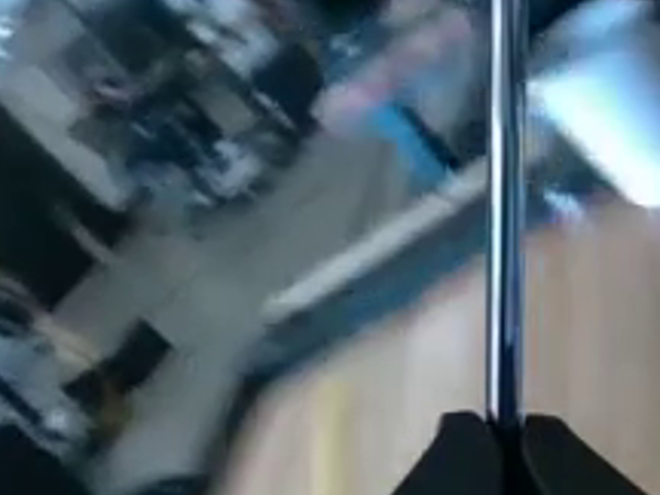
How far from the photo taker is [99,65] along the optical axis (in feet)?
16.536

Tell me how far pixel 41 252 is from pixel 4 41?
1003 mm

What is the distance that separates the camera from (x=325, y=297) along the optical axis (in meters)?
0.864

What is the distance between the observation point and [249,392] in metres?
0.846

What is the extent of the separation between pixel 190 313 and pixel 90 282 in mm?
514

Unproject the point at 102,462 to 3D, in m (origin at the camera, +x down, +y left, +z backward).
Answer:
(0.900, 0.937, -4.191)

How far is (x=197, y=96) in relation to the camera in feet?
17.116

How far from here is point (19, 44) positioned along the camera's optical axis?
193.10 inches

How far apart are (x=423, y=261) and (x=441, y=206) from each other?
90 mm

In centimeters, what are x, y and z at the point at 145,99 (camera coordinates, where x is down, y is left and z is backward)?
(-73.5, 90.9, -511.3)

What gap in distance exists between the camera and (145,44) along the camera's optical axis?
16.759ft

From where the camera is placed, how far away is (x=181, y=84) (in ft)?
17.049

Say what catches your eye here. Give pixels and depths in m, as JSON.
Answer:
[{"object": "white cup", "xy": [621, 105], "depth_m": 0.576}]

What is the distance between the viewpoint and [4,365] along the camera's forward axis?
4589 millimetres

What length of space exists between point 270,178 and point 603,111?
4.916m
